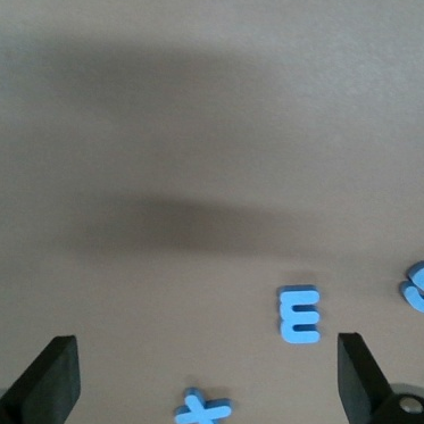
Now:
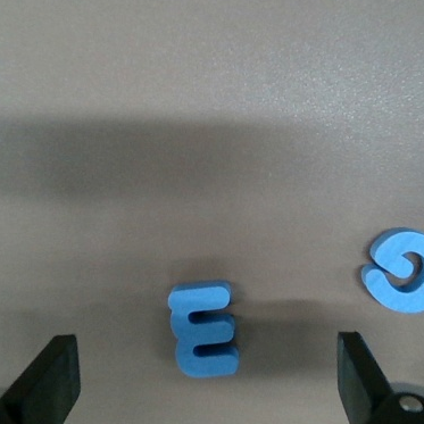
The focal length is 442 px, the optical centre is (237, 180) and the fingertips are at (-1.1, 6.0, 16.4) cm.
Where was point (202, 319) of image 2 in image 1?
[300, 309]
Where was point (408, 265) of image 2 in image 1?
out of view
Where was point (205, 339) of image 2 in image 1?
[301, 321]
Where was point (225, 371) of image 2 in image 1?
[311, 340]
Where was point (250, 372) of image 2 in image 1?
[326, 342]
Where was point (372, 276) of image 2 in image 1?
[409, 290]
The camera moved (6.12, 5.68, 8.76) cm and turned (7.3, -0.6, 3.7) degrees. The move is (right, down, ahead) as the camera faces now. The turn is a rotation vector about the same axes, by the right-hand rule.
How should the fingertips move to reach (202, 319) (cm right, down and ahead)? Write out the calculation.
Same point in image 1: (300, 309)
Lens distortion: small
With the camera's turn undone = (300, 309) rotated by (-7.3, 0.6, -3.7) degrees = (318, 368)
Shift in x = 318 - 202 = 116 px
Pixels from centre = 318 - 237 = 81 px
Depth = (focal length · move right - pixels from centre · move ahead) / shift = (442 · 6.12 - 81 · 8.76) / 116 = (2705.04 - 709.56) / 116 = 1995.48 / 116 = 17.2 cm
Right of the camera = (x - centre x) · depth / focal length = (202 - 237) · 17.2 / 442 = -1.4 cm
Down from the camera = (y - centre y) · depth / focal length = (319 - 180) · 17.2 / 442 = 5.4 cm
From the fingertips = (right, down, depth) - fingertips = (-1.4, 5.4, 17.2) - (-1.1, 6.0, 16.4) = (-0.3, -0.6, 0.8) cm
Between the fingers? maybe
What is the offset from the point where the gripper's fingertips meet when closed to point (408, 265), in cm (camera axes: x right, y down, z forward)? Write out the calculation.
Same point in image 1: out of view, so can't triangulate
Estimated depth ≈ 16.6 cm
Right of the camera = (x - centre x) · depth / focal length = (408 - 237) · 16.6 / 442 = 6.4 cm
Down from the camera = (y - centre y) · depth / focal length = (265 - 180) · 16.6 / 442 = 3.2 cm
From the fingertips = (right, down, depth) - fingertips = (6.4, 3.2, 16.6) - (-1.1, 6.0, 16.4) = (7.5, -2.8, 0.2) cm
Between the fingers? no
